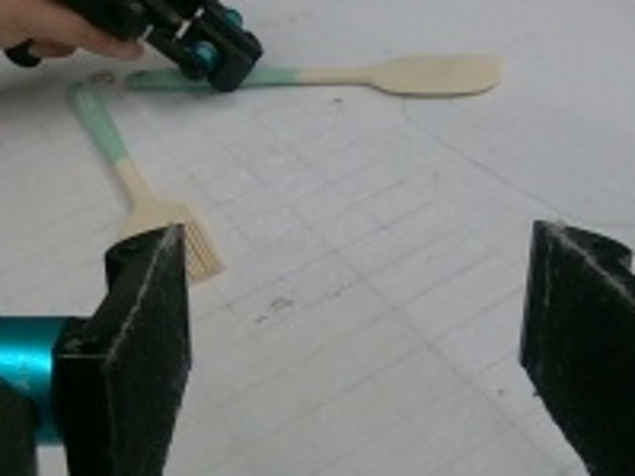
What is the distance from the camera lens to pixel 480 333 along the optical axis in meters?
0.23

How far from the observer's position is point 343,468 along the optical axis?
201 mm

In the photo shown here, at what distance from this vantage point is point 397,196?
29.6 cm

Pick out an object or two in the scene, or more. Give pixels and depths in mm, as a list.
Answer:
- wooden spoon (410,71): 377 mm
- wooden spatula (145,196): 311 mm

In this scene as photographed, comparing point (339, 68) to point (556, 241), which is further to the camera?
point (339, 68)

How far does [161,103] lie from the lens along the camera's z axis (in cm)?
38.7

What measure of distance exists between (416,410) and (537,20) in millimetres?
278

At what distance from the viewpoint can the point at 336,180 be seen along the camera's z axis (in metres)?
0.31

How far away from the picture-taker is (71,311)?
265 mm

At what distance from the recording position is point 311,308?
0.25 meters

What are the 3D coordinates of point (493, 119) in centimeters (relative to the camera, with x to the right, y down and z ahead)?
(8.2, -5.5, 33.1)

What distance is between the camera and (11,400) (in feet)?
0.21

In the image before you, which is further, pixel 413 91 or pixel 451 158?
pixel 413 91

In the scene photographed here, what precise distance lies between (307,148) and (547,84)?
0.12m

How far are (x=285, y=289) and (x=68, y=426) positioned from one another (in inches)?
7.55

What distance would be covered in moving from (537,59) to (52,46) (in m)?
0.27

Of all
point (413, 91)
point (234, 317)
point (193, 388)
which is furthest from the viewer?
point (413, 91)

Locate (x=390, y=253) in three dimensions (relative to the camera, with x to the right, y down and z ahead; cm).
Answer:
(2.8, 0.6, 26.9)
